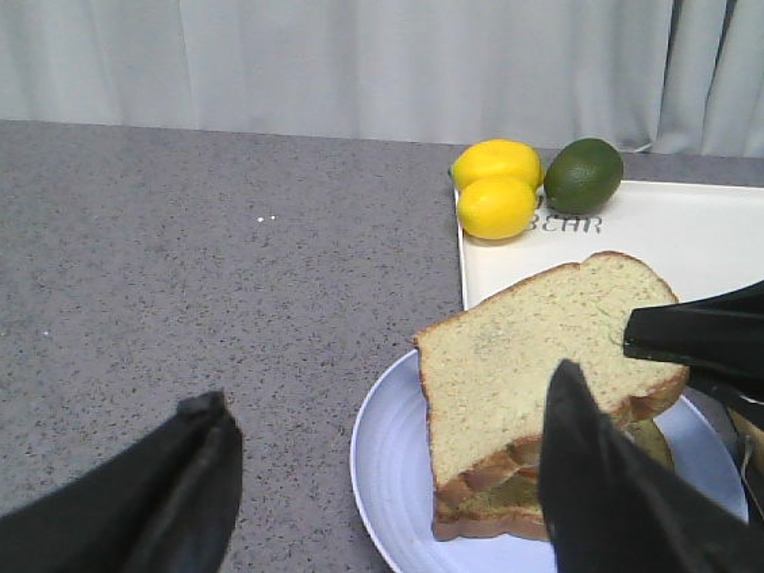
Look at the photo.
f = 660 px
> Before I do anything, I need to know how wide the lemon at (499, 203) is.
A. 145 mm
B. 69 mm
C. 306 mm
D. 33 mm
B. 69 mm
> Before I do anything, I need to know how wide the lime at (586, 172) is.
A. 357 mm
B. 166 mm
C. 77 mm
D. 36 mm
C. 77 mm
> What's the distance between the lime at (586, 172) and the lemon at (499, 203)?
A. 23 mm
B. 98 mm
C. 47 mm
D. 203 mm
B. 98 mm
> What depth would a depth sensor at the camera report for the lime at (586, 172)?
A. 1131 mm
B. 615 mm
B. 615 mm
> How far off is the lemon at (499, 203) from whoever took this picture?
A. 580 mm
B. 372 mm
A. 580 mm
